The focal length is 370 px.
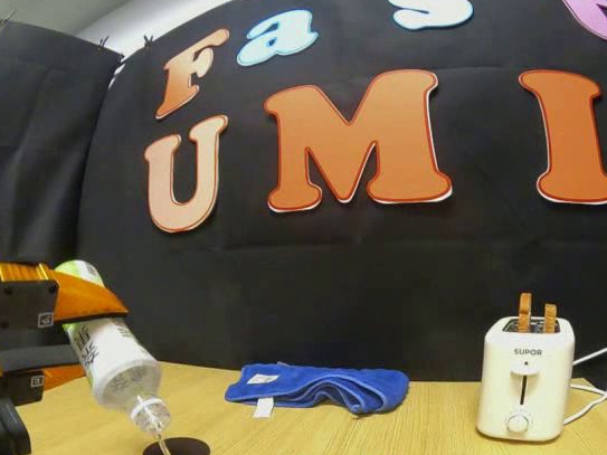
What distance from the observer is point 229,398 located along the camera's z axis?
22.62 inches

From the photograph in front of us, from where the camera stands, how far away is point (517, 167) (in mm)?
520

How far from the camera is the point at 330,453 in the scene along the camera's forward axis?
0.36 meters

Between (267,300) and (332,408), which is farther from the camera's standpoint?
(267,300)

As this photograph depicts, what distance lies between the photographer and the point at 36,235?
90.3 centimetres

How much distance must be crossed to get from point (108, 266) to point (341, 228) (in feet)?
2.42

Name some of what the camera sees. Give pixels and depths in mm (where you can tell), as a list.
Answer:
- dark coaster (176, 451)
- blue towel (318, 387): 547 mm

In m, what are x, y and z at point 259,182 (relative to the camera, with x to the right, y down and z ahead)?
(-0.095, -0.114, 0.777)

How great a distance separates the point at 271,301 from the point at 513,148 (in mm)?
584

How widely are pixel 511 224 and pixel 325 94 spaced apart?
0.48 metres

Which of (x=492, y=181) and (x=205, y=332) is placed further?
(x=205, y=332)

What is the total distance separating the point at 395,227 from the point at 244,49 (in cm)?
75.3

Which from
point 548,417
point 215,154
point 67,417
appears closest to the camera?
point 548,417

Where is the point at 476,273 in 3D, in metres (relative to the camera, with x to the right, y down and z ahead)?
(0.296, 0.078, 0.554)

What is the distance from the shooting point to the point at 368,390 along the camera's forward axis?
1.654ft

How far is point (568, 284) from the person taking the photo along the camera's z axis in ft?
1.53

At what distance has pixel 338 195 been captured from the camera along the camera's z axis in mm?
684

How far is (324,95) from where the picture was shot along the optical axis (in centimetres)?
73.4
